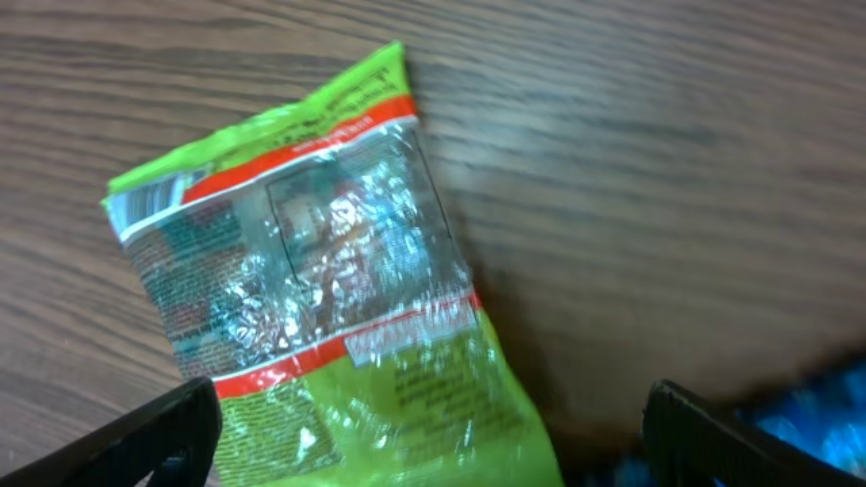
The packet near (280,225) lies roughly 3.5 inches from the fingertips.
